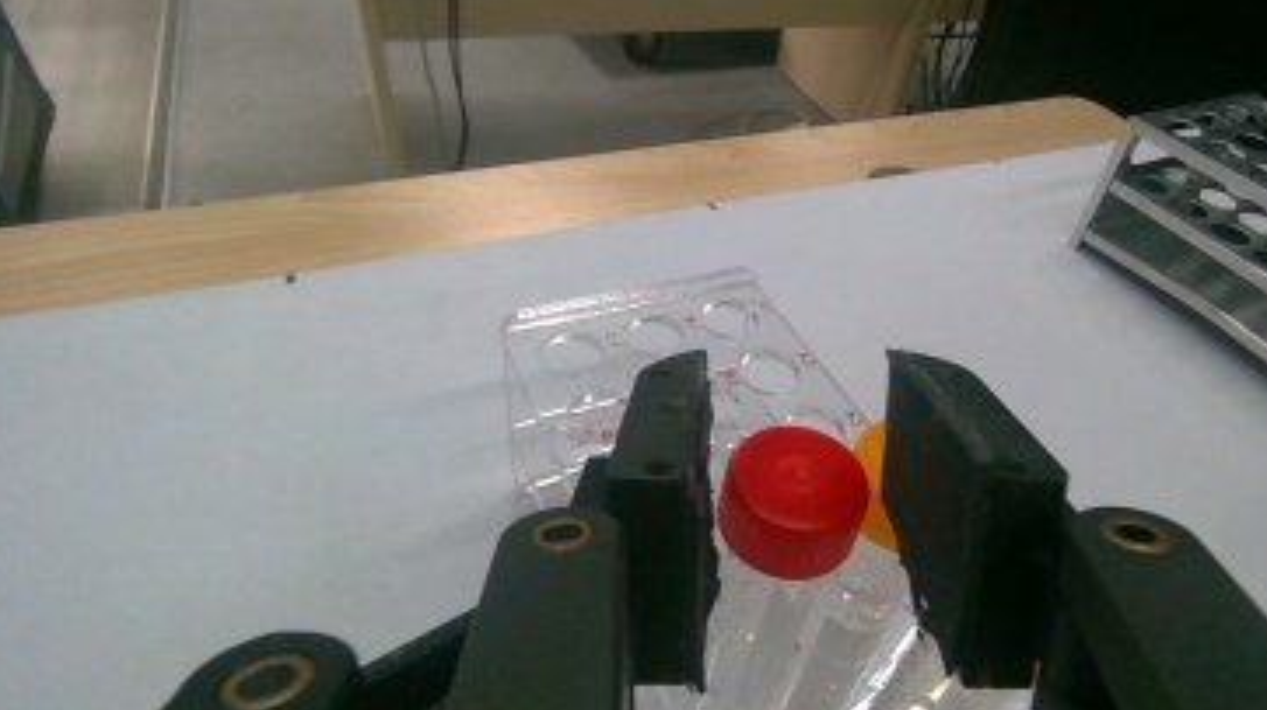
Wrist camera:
<question>From where this photo was taken, how far away is the red-capped tube at (792, 501) in metres? Roughly is fine. Reply in plain English.</question>
<answer>0.09 m, roughly.</answer>
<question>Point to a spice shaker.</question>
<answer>I can't see the spice shaker here.</answer>
